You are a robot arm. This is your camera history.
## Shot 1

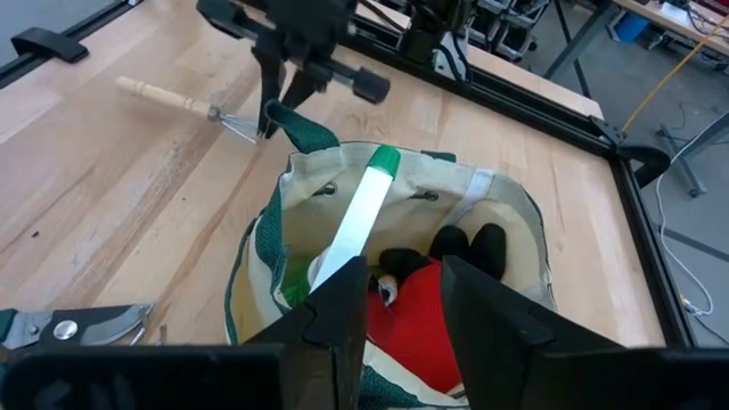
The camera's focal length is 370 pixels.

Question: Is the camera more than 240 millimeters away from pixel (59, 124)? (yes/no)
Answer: Yes.

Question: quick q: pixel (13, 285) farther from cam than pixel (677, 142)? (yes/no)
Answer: No.

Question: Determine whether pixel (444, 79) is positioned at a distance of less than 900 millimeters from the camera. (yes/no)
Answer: Yes.

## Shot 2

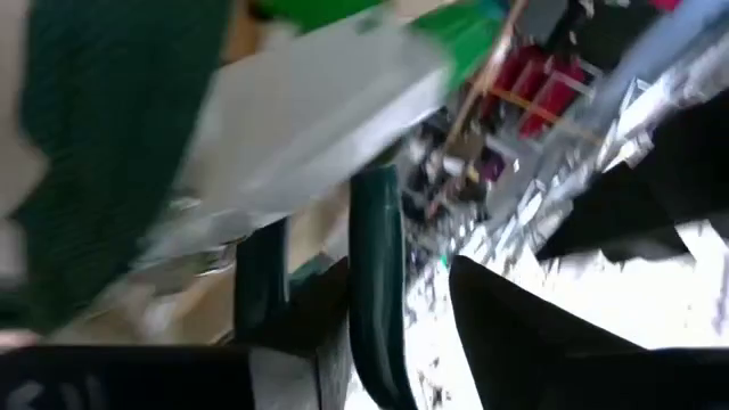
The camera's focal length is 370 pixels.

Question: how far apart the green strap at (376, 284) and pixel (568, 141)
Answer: 5007 millimeters.

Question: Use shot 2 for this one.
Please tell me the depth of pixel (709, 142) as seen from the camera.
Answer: 137 millimeters.

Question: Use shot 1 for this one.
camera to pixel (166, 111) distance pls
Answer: 379 millimeters.

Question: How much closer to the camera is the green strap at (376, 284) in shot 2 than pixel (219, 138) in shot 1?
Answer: 300 millimeters.

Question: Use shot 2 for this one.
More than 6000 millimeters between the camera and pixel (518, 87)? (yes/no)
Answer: No.

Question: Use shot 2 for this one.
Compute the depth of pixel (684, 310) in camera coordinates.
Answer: 3098 millimeters.

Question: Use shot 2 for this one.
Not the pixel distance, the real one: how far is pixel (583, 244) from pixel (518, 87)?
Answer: 4705 millimeters.

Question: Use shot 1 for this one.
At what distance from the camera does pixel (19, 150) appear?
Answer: 305 millimeters.

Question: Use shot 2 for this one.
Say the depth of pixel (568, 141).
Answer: 4390 millimeters.

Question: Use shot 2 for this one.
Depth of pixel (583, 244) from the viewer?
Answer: 166 millimeters.

